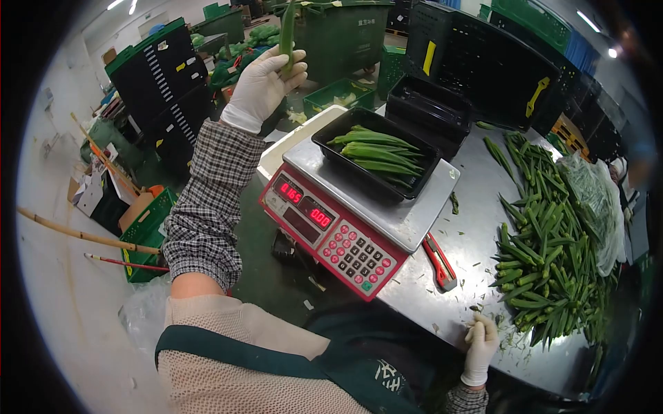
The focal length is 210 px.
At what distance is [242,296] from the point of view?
1117 mm

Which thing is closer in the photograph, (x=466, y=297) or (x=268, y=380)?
(x=268, y=380)

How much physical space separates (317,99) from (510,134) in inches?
73.41

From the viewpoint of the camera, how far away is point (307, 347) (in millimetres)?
297

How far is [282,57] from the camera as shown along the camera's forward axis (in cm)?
21.6

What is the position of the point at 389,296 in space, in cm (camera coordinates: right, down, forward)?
(9.5, 16.5, 36.7)

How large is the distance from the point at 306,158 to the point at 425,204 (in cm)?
23.0

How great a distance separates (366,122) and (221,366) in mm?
452

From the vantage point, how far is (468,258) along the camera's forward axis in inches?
15.59

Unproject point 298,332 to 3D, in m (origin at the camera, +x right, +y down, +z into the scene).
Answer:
(-0.071, 0.215, 0.315)

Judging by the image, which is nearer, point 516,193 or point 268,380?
point 268,380

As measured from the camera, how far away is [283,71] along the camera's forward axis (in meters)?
0.249

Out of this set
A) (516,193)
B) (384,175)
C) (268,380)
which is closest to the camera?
(268,380)

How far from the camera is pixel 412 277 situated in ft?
1.249

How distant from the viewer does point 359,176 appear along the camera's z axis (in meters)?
0.369

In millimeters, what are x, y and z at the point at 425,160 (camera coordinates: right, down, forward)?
(170, -94, 387)

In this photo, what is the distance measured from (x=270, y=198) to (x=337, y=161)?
0.155 meters

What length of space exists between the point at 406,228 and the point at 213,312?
0.941 feet

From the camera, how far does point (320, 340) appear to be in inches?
13.11

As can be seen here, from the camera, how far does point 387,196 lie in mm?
350

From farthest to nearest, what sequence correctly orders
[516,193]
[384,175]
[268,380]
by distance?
[516,193] > [384,175] > [268,380]

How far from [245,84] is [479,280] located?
54.6 centimetres
